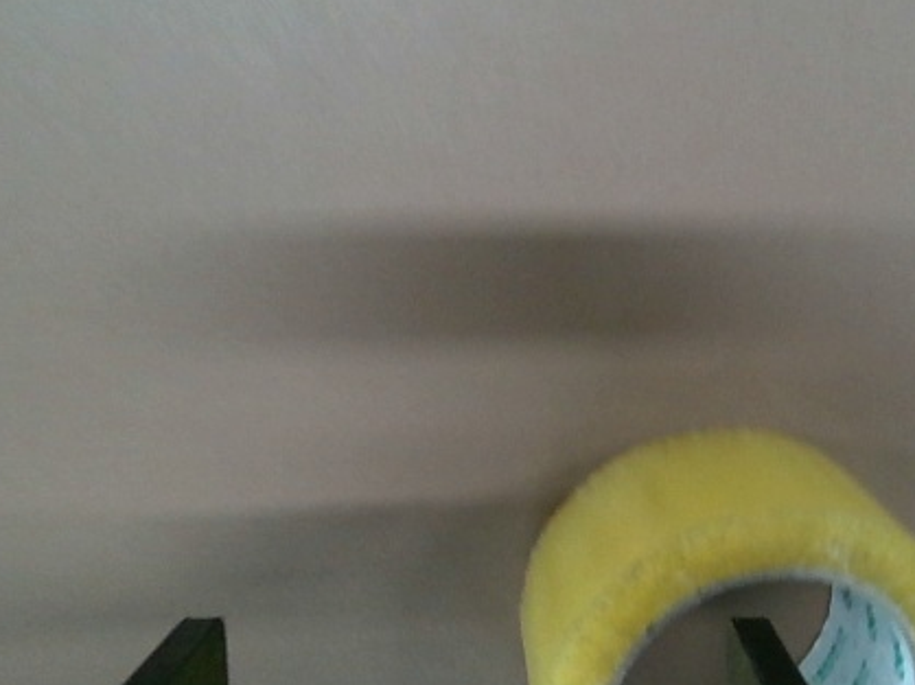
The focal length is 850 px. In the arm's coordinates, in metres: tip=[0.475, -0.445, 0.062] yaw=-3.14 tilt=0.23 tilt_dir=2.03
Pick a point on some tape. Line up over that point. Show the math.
Tape: pixel (697, 515)
Where the gripper would land: (467, 479)
Gap right in the picture ≈ 0.049 m
Gap up in the picture ≈ 0.010 m (measured parallel to the ground, though from here the point appears below the landing spot)
Picture right, in the arm's axes = (cos(yaw), sin(yaw)) = (cos(-3.14), sin(-3.14)) = (-1.000, -0.002)
Picture up, in the arm's axes = (-sin(yaw), cos(yaw)) = (0.002, -1.000)
Move = gap right × picture right + gap up × picture up = 0.049 × (-1.000, -0.002) + 0.010 × (0.002, -1.000) = (-0.049, -0.010) m
Target = tip + move = (0.475, -0.445) + (-0.049, -0.010) = (0.426, -0.455) m
Distance to move = √((-0.049)² + (-0.010)²) = 0.050 m
Lined up to begin with (within 0.02 m)? 0.050 ≥ 0.02, so no
